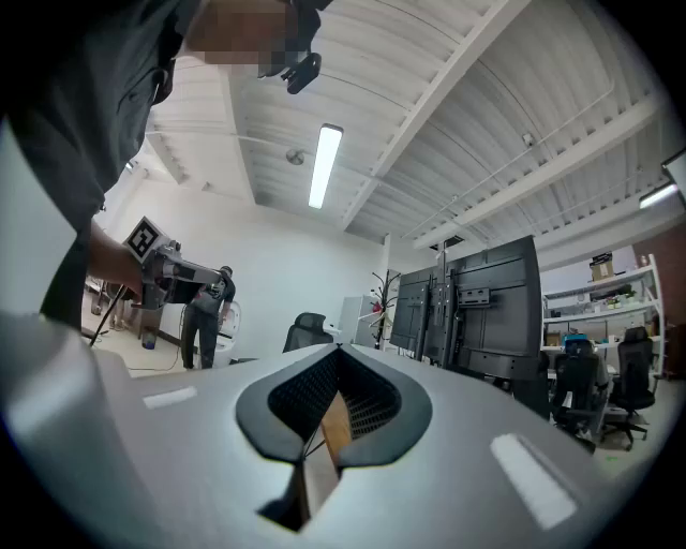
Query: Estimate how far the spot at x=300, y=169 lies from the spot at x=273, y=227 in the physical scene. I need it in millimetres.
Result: 1058 mm
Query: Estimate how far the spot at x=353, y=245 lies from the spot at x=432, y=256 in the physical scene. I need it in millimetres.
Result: 1752 mm
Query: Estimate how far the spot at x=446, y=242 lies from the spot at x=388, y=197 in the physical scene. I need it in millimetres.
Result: 1465 mm
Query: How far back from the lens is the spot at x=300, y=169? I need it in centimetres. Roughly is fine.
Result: 192 cm
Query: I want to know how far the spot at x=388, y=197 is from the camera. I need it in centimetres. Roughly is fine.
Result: 216 cm
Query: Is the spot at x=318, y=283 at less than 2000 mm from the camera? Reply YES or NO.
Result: NO
